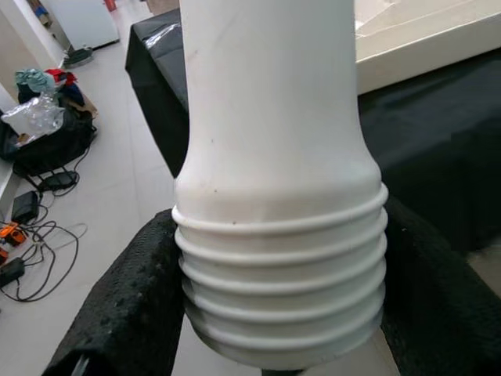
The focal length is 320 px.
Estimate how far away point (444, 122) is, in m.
0.250
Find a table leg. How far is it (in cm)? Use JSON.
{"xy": [274, 157], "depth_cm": 6.1}
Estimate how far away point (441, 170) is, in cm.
22.9
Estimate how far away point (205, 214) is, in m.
0.065
